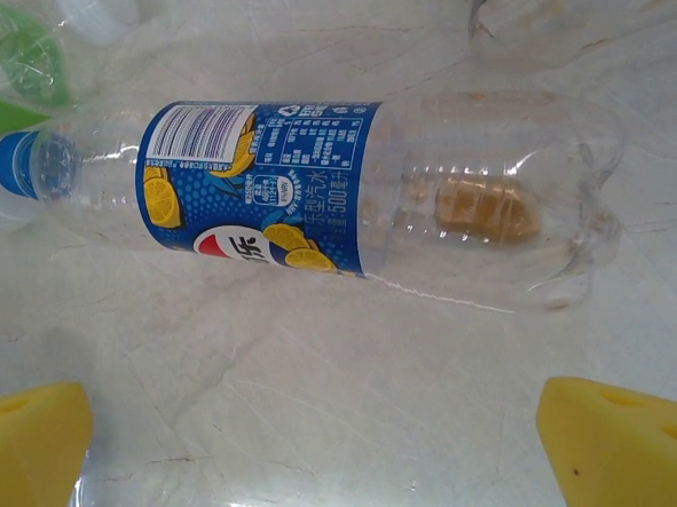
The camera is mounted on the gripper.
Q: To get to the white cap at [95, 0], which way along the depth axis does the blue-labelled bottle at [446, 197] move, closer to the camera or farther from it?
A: farther
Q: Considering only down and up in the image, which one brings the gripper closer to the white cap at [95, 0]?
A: up
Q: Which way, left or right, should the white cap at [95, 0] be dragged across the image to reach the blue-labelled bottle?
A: right
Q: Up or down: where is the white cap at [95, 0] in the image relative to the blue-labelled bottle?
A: up
